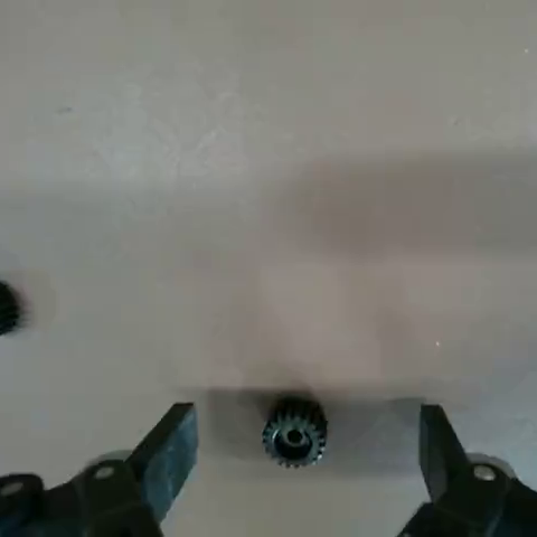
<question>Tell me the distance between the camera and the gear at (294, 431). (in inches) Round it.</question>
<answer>around 6 inches</answer>
